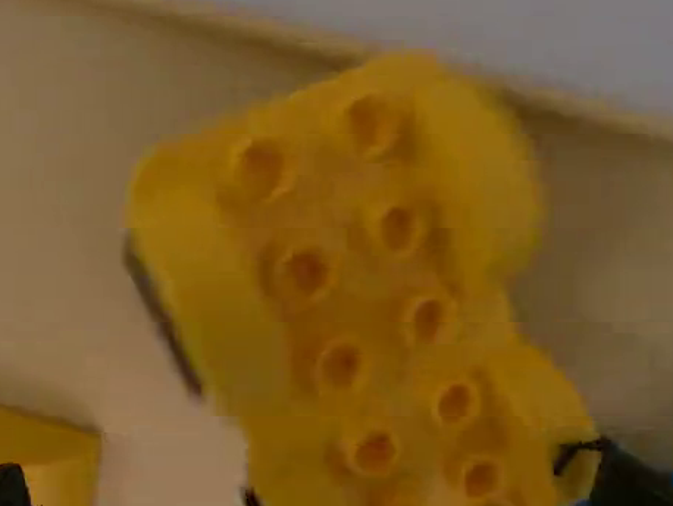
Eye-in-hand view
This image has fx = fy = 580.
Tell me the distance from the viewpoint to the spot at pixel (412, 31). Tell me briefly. The spot at pixel (412, 31) appears at a camera distance of 10.6cm.
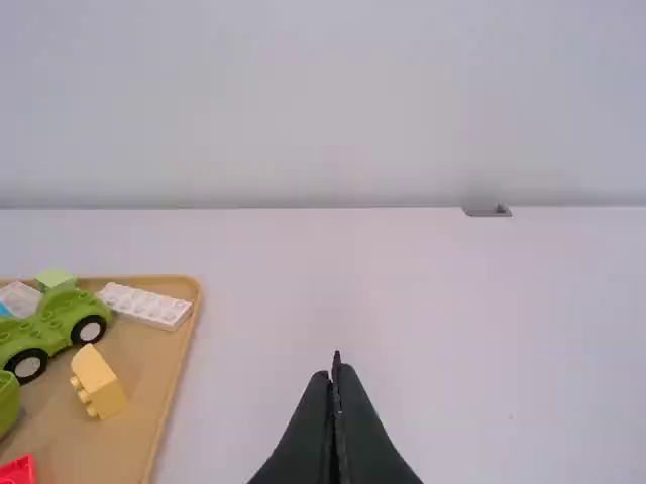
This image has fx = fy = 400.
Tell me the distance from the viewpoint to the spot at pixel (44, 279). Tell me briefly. The spot at pixel (44, 279) appears at a camera distance of 36.8cm.
